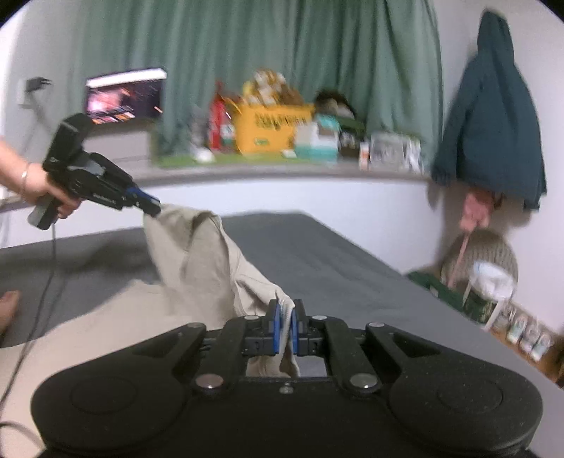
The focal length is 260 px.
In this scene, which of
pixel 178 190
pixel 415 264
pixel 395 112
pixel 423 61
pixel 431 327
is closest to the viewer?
pixel 431 327

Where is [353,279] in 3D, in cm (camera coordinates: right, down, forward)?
(13.0, 6.3, 51.0)

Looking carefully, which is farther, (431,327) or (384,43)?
(384,43)

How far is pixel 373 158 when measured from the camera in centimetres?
131.1

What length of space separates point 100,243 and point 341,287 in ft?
1.94

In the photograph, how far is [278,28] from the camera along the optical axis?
113.3cm

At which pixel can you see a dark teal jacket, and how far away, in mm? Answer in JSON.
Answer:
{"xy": [494, 106], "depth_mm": 778}

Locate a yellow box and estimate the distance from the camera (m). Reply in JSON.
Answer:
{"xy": [271, 127], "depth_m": 1.140}

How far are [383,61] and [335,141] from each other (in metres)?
0.57

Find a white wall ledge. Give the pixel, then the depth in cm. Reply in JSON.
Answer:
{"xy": [282, 169], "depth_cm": 78.0}

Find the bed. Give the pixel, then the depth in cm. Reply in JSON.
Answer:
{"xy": [317, 261], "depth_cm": 57.3}

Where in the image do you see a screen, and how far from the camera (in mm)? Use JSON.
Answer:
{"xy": [123, 95], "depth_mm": 655}

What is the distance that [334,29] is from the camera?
126.5cm

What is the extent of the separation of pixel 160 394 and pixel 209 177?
715 mm

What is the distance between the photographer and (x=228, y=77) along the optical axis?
117.8 centimetres

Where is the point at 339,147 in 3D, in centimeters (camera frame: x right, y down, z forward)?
(26.3, -51.3, 126.8)

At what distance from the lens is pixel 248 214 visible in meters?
0.82

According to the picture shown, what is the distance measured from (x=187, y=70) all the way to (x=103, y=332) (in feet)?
4.27

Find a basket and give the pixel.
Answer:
(483, 261)

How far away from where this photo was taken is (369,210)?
3.563 ft

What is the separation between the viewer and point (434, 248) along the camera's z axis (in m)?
1.52

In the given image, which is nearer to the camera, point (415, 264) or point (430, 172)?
point (430, 172)

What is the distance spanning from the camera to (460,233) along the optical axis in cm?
138.2
